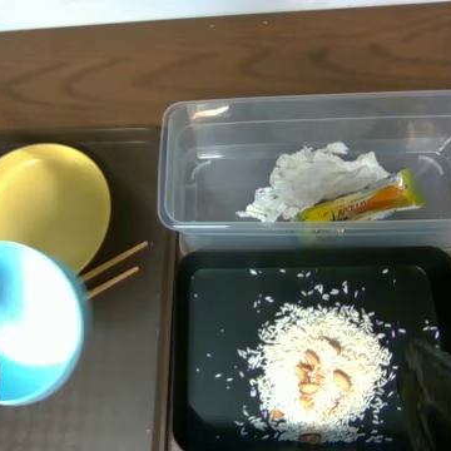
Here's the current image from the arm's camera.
**Question:** distance from fingertips to the wooden chopstick seen at (x=140, y=246) in inches? Say it as you would aloud.
**Answer:** Fourteen inches

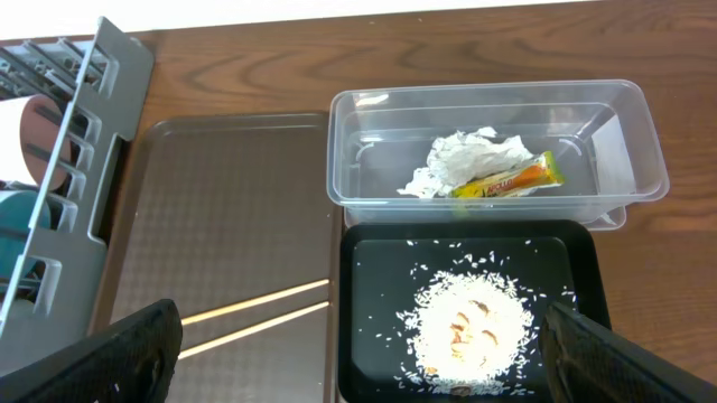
**Question:** distance from fingertips to the black tray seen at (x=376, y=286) in inches? Say it as you would aloud.
**Answer:** Thirteen inches

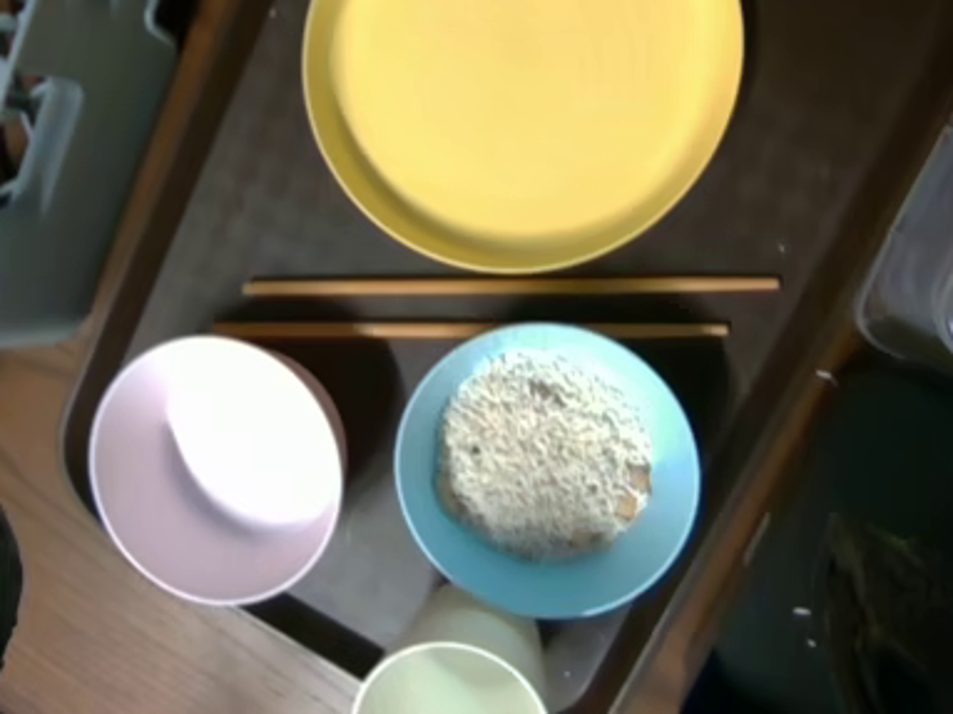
**Question:** distance from fingertips to the round yellow plate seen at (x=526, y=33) in inches? Say it as you would aloud.
**Answer:** Twelve inches

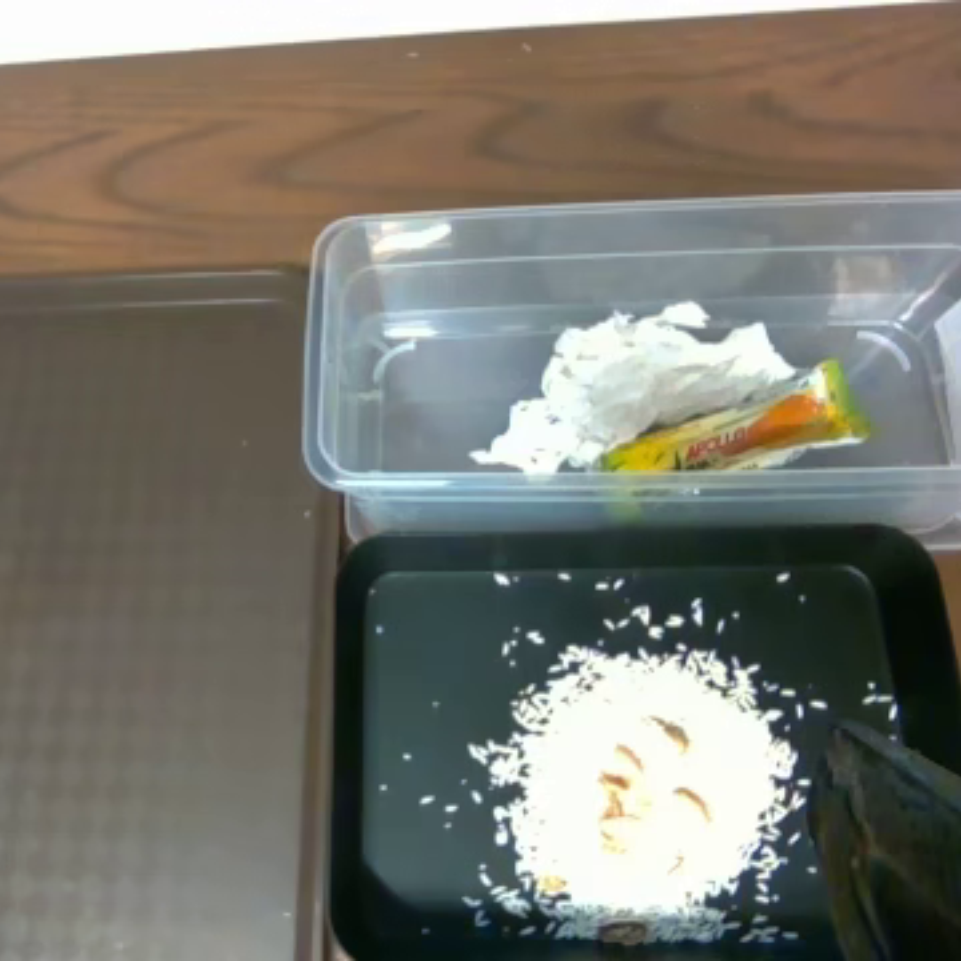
**Question:** distance from fingertips to the black tray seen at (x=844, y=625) in inches? Say it as you would aloud.
**Answer:** Fifteen inches

